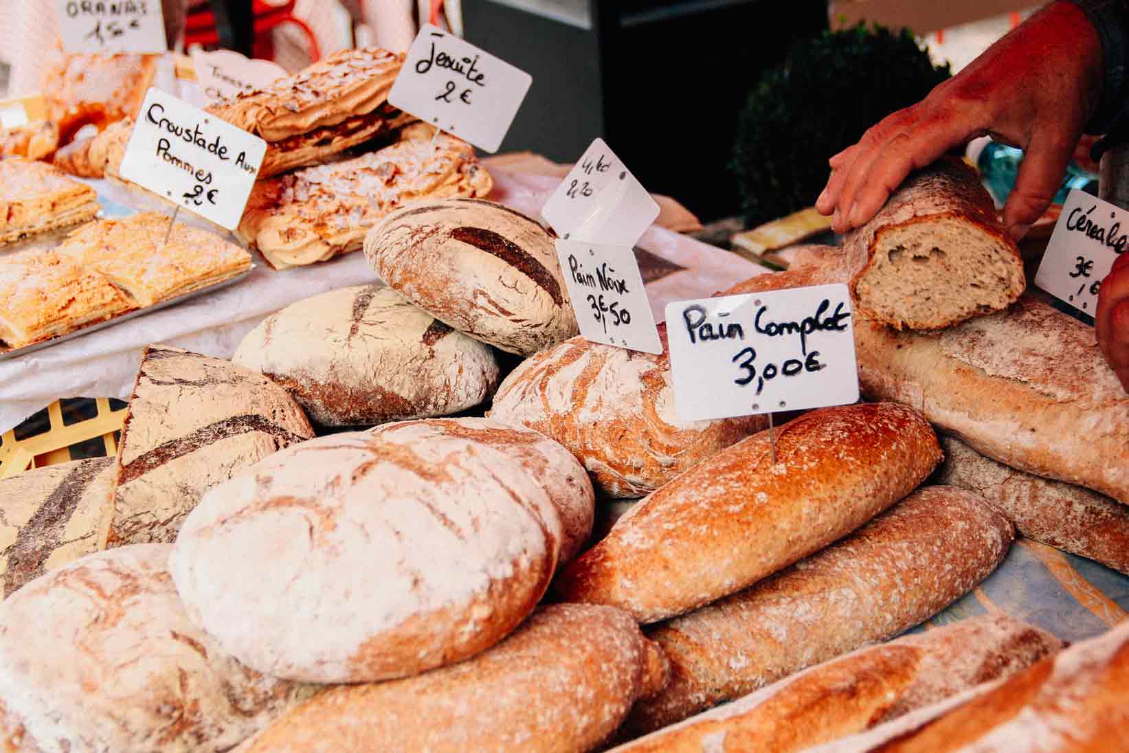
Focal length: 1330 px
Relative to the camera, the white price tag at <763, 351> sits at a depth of 78.1 cm.
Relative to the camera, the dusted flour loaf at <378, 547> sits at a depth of 68.1 cm.
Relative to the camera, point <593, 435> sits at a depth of 88.7 cm.
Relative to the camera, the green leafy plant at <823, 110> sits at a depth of 168.6 cm.
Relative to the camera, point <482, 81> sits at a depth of 126.7 cm.
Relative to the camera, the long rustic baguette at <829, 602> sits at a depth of 78.4 cm.
